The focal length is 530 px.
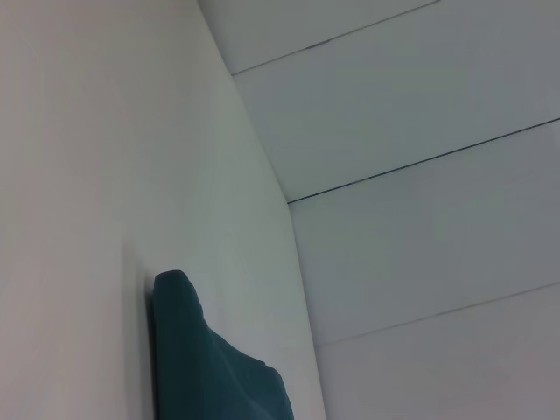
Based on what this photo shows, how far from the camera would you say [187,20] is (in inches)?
29.52

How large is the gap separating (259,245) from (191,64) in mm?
274

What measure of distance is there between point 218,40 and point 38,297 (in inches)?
29.53

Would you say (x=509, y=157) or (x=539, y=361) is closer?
(x=539, y=361)

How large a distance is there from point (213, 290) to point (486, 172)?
803 millimetres

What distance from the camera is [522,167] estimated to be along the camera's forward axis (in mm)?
1097

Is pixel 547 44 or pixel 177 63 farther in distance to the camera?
pixel 547 44

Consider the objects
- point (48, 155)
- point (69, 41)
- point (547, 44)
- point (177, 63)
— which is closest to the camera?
point (48, 155)

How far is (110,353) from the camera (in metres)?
0.293

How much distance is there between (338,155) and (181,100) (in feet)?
1.987

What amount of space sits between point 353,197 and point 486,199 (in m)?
0.277

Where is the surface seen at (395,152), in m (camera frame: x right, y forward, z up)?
(0.264, 1.161, 0.133)

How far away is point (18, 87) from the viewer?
0.282 meters

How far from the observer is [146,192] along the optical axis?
0.413 meters

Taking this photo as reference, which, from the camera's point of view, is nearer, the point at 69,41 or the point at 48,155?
the point at 48,155

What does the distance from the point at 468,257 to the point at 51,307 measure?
2.976ft

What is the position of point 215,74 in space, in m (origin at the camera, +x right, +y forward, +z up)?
(-0.092, 0.838, 0.218)

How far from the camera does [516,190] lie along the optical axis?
3.519 feet

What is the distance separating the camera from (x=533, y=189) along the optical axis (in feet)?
3.481

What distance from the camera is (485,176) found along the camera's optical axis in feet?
3.654

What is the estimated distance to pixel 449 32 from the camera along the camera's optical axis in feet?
3.166

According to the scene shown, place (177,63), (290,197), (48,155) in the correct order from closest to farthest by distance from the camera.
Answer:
(48,155) → (177,63) → (290,197)

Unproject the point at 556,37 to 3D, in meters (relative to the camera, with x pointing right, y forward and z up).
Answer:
(0.524, 0.997, 0.328)
